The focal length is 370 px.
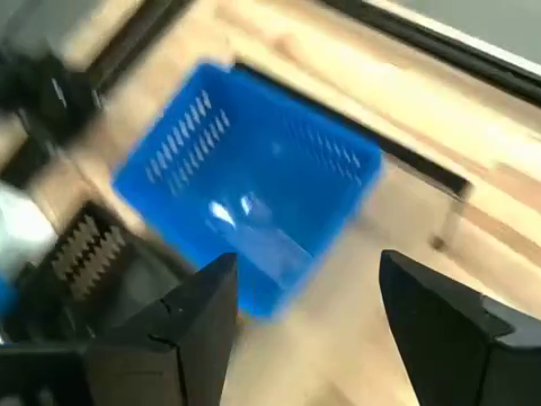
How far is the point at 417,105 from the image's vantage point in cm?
42.7

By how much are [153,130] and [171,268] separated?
0.344 feet

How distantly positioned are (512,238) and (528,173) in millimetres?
71

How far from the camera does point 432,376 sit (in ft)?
0.250

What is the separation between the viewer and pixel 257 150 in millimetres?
290

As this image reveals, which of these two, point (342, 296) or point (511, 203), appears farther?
point (511, 203)

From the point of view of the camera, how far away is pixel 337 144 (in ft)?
0.728

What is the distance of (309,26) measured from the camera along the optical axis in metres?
0.513

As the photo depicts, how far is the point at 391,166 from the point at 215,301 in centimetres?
21.4

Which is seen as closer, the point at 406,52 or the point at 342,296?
the point at 342,296

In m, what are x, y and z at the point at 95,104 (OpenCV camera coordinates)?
(-0.280, -0.158, 0.589)

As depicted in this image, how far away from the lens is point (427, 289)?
3.06 inches

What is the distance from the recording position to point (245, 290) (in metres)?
0.214

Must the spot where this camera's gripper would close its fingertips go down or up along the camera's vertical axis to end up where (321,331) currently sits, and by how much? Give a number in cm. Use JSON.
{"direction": "down", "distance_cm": 6.7}

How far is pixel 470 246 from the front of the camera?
14.28 inches

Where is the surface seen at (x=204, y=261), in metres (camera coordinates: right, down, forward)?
(-0.039, 0.034, 0.216)

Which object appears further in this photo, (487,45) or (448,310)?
(487,45)

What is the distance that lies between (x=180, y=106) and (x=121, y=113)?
368mm

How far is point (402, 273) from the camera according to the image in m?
0.089

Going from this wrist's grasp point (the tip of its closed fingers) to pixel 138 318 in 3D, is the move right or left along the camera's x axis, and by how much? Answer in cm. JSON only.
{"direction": "left", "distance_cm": 3.7}

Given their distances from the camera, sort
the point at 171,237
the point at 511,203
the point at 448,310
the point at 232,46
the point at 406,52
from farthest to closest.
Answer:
the point at 232,46, the point at 406,52, the point at 511,203, the point at 171,237, the point at 448,310

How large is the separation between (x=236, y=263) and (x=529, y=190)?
1.234 feet

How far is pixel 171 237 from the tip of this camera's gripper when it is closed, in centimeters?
14.0

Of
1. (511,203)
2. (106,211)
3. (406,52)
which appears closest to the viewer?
(106,211)

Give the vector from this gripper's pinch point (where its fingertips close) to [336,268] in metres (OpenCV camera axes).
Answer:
(0.033, 0.027, 0.143)

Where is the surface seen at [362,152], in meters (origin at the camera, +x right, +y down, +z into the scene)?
(0.052, -0.028, 0.206)

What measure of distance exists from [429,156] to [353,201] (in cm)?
24.7
